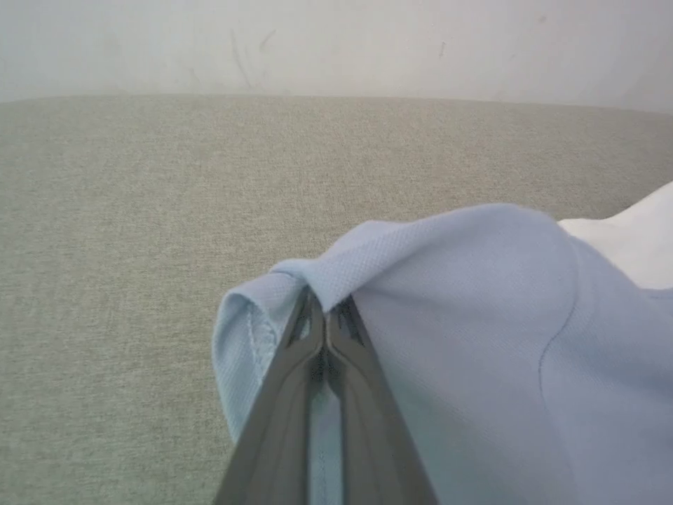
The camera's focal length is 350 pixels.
i need the depth for the point at (651, 75)
Reply in plain English. The distance from the camera to the point at (651, 75) comes out to 52.0 cm.
i need the depth for the point at (348, 162)
Reply in plain English. The distance from the camera to the point at (348, 162) comes out to 25.2 cm.
i need the depth for the point at (191, 52)
Reply in plain English. The distance from the camera to the point at (191, 52) comes out to 41.3 cm.
i need the depth for the point at (602, 49)
Reply in plain English. The distance from the camera to the point at (602, 49) comes out to 47.4 cm.
i need the depth for the point at (0, 456)
Reply in plain English. The distance from the camera to the point at (0, 456) comes out to 13.1 cm.
i need the depth for the point at (186, 459)
Reply in plain English. The distance from the camera to the point at (186, 459) comes out to 13.5 cm.
If you measured straight from the point at (348, 162) to the point at (651, 75) with a ruler, what would you get? Reply in plain English. The direct distance between the point at (348, 162) and the point at (651, 75) works out to 60.4 cm.
Find the distance between the point at (191, 52) and the point at (186, 459). Reply in plain English. The distance of the point at (191, 52) from the point at (186, 459) is about 44.5 cm.
